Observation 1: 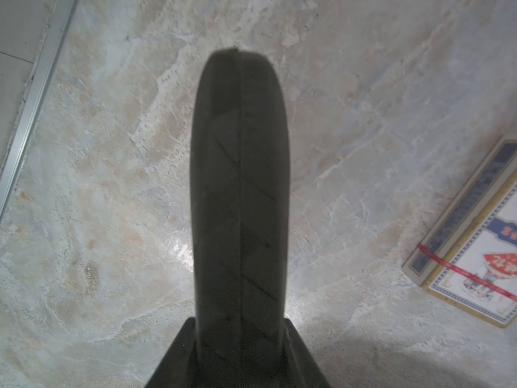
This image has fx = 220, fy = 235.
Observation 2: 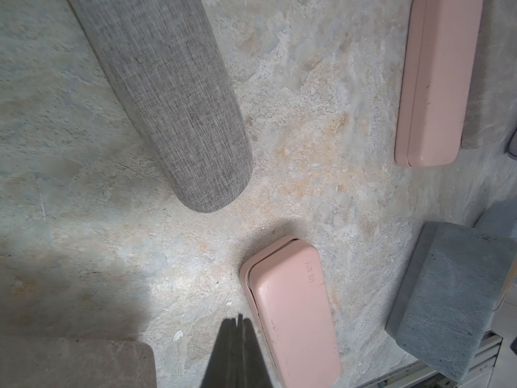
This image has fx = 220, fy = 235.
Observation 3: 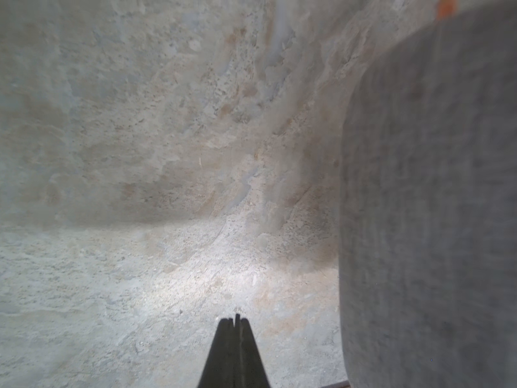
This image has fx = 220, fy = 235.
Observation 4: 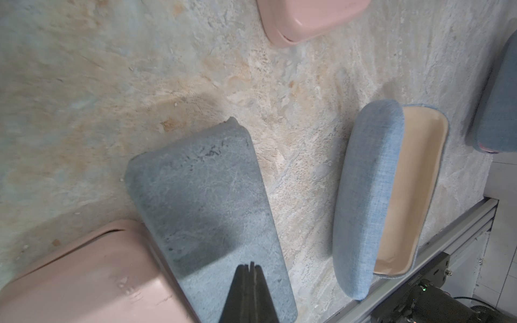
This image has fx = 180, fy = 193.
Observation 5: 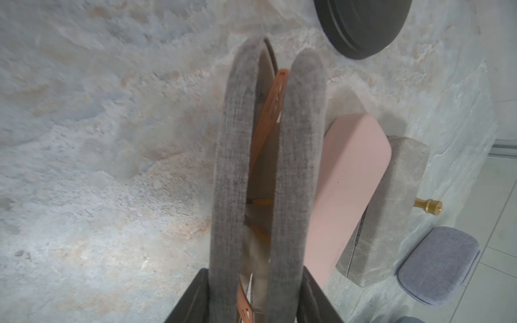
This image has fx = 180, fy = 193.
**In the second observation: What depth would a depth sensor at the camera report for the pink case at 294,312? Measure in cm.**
19cm

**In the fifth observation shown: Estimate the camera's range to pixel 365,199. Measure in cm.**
18cm

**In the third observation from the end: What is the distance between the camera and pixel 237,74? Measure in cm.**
12cm

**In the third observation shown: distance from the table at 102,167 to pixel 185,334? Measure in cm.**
11cm

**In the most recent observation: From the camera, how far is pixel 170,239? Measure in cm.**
13cm

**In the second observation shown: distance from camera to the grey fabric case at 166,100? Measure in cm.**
10cm

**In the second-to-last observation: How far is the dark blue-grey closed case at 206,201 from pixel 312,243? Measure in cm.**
14cm

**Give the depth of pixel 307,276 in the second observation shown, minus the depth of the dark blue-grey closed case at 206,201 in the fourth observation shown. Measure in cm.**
10cm

